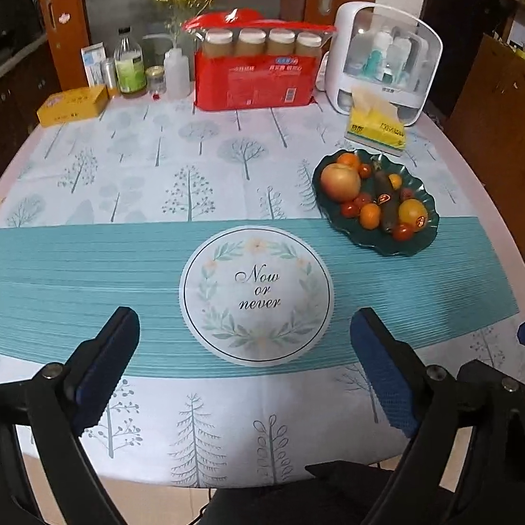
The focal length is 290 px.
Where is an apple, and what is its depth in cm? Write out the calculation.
Position in the image: (339, 179)
Endpoints: (319, 178), (360, 188)
Apparent size = sqrt((360 - 319)^2 + (188 - 178)^2) = 42 px
Physical size: about 6.6 cm
Distance = focal length * physical size / apparent size = 290 * 6.6 / 42 = 45.6 cm
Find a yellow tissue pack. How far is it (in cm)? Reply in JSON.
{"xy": [376, 126], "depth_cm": 54.3}
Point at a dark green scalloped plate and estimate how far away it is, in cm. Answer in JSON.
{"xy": [376, 239], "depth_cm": 42.0}
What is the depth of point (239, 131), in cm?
58.6
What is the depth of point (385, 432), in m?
0.260
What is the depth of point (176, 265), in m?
0.392
